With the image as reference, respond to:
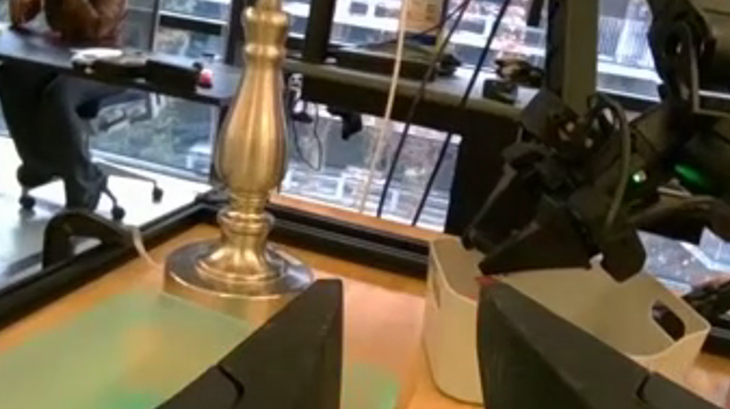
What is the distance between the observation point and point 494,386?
95mm

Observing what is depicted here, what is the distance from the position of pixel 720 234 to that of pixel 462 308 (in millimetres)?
181

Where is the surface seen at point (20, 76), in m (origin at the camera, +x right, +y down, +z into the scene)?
(-1.377, -0.511, 2.735)

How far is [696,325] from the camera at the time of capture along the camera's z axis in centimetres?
53.3

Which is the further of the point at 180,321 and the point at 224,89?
the point at 224,89

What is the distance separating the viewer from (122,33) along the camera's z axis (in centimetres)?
305.1

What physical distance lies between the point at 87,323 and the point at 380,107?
82.9 cm

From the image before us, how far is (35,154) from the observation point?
2.93 meters

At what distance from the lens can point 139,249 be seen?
2.064ft

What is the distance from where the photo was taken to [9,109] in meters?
2.83

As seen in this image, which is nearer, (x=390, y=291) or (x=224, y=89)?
(x=390, y=291)

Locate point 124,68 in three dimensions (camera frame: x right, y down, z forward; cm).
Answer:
(-72.0, -40.8, 206.1)

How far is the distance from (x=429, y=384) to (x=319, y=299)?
1.504ft

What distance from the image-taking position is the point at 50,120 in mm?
2825

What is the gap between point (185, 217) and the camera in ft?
2.43

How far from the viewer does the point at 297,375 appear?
7.3 centimetres

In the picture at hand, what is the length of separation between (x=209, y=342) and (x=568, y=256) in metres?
0.27

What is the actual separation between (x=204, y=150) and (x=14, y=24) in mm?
987

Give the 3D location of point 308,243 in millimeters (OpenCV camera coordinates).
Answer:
(-62, 42, 766)

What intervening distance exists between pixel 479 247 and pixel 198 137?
2928 mm

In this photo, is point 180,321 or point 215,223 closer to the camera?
point 180,321

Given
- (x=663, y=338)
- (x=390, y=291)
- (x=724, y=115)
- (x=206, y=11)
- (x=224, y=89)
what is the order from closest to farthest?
(x=724, y=115) < (x=663, y=338) < (x=390, y=291) < (x=224, y=89) < (x=206, y=11)

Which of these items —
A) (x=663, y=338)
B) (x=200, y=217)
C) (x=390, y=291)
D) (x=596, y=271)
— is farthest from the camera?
(x=200, y=217)
